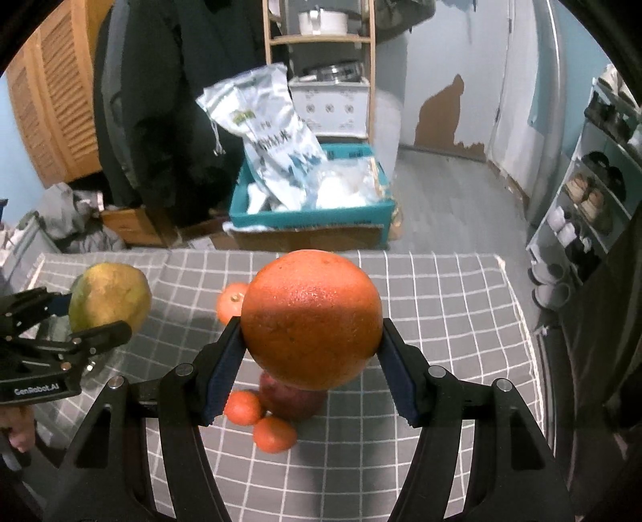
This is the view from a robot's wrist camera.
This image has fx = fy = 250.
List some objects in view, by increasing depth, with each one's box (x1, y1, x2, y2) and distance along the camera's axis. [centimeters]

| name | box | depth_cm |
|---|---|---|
| dark red fruit | [258, 371, 327, 421] | 21.4 |
| white plastic bag | [197, 63, 327, 210] | 46.8 |
| teal plastic crate | [229, 144, 395, 246] | 49.4 |
| white storage box | [289, 79, 370, 139] | 59.3 |

